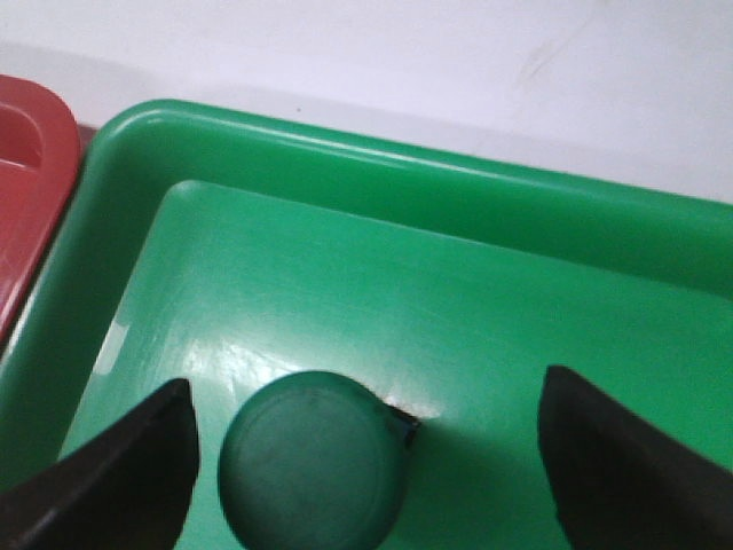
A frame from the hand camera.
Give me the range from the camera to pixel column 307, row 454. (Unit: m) 0.111 m
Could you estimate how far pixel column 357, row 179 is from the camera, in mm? 196 mm
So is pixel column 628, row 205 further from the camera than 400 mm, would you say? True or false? false
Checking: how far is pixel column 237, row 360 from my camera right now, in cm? 20.0 cm
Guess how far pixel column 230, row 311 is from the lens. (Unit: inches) 8.1 in
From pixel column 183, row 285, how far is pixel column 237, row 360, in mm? 36 mm
